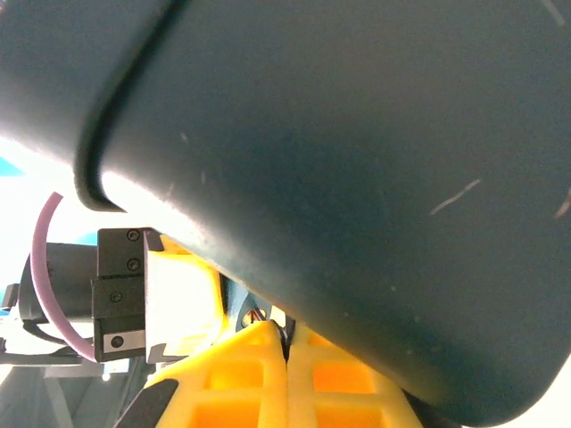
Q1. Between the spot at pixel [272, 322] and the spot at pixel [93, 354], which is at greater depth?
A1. spot at pixel [93, 354]

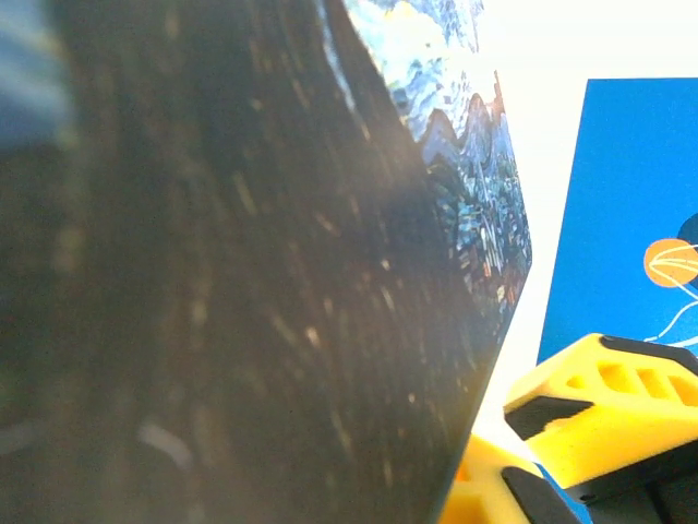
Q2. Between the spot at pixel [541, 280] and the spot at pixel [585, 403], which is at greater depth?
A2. spot at pixel [541, 280]

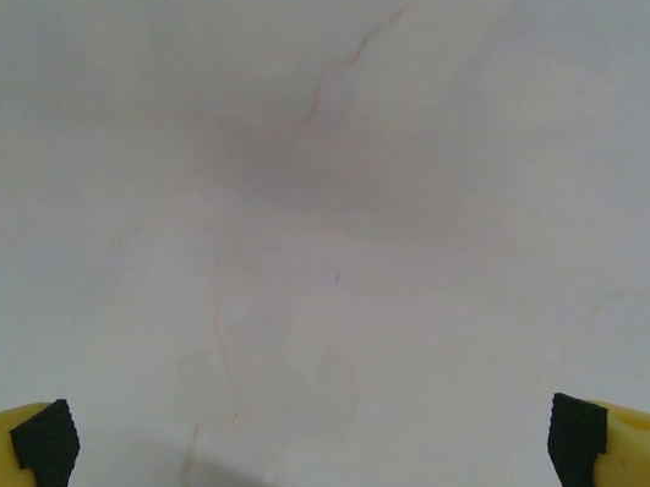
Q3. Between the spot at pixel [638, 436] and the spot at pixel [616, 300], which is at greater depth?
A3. spot at pixel [616, 300]

